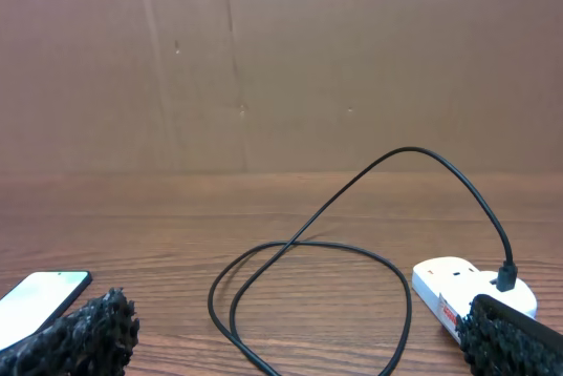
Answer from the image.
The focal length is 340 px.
For alignment with the phone at (x=42, y=296), the direction of travel is left.
The remaining forward travel before the fingers are even with the phone at (x=42, y=296) is 7.9 inches.
